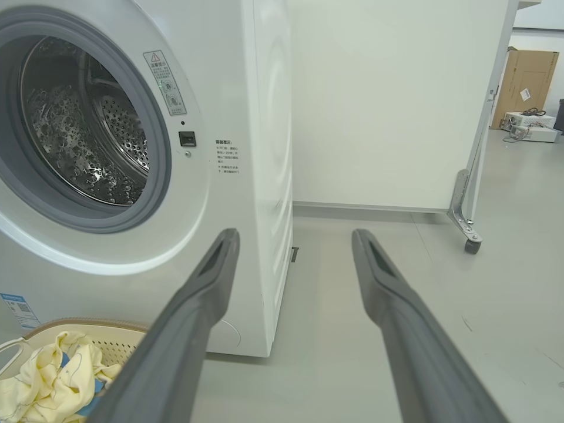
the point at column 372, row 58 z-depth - 85.0 cm
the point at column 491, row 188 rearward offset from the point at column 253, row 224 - 97.7 cm
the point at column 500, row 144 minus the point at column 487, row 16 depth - 142.2 cm
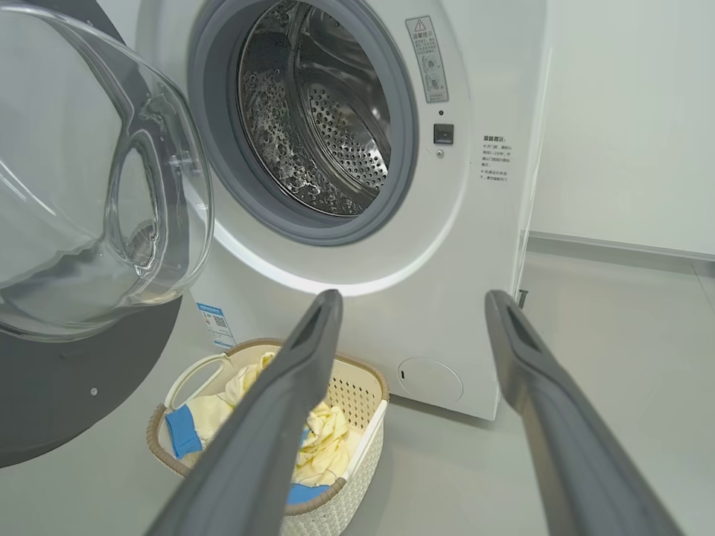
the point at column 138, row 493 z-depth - 55.5 cm
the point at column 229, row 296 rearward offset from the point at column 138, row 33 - 17.2 cm
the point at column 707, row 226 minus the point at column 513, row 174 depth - 42.4 cm
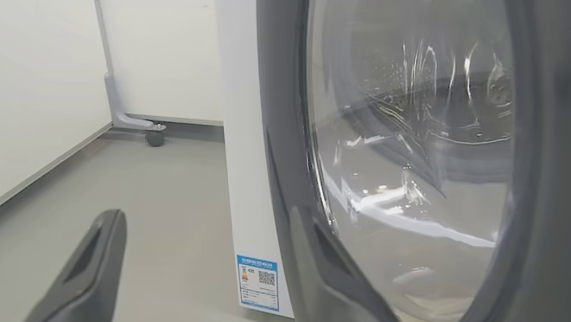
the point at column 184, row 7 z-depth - 117.8 cm
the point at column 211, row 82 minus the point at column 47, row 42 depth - 21.2 cm
